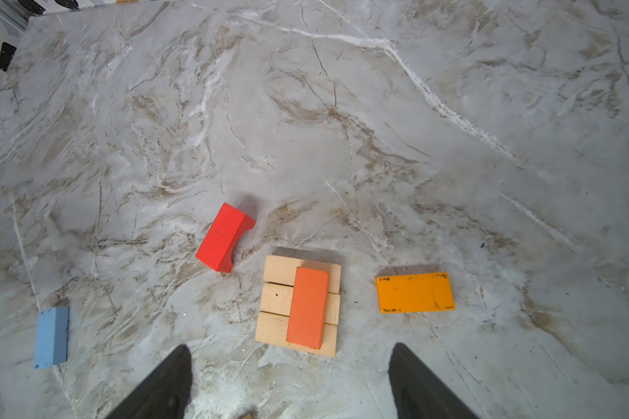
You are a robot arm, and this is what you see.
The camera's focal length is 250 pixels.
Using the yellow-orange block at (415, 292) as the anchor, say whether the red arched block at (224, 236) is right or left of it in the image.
Left

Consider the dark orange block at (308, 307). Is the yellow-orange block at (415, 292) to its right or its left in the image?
Right

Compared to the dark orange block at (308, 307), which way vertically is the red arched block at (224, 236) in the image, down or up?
Up

